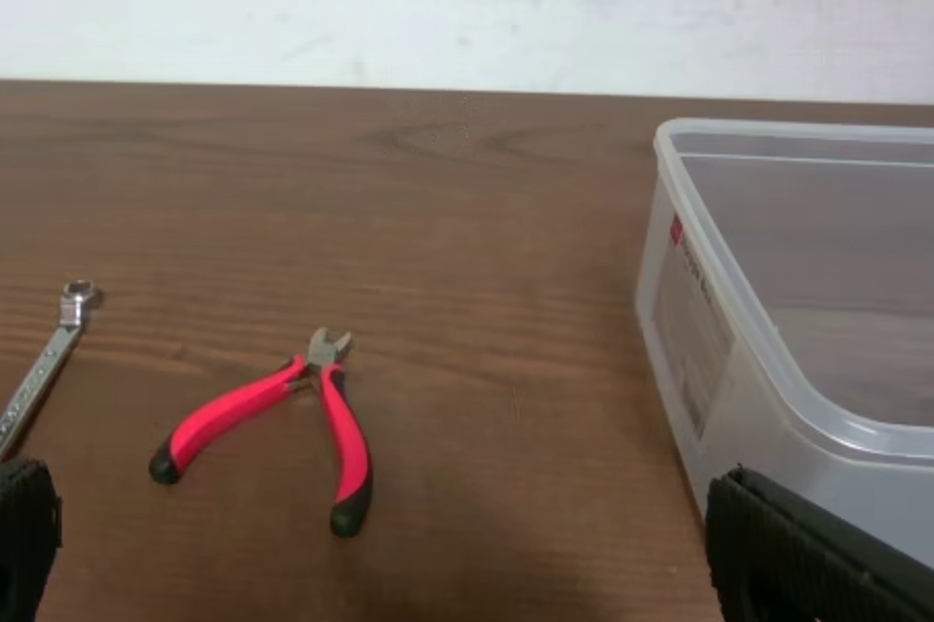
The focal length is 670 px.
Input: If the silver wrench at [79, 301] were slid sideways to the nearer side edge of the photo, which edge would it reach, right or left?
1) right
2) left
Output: 2)
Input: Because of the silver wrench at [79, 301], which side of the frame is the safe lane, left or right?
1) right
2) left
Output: 1)
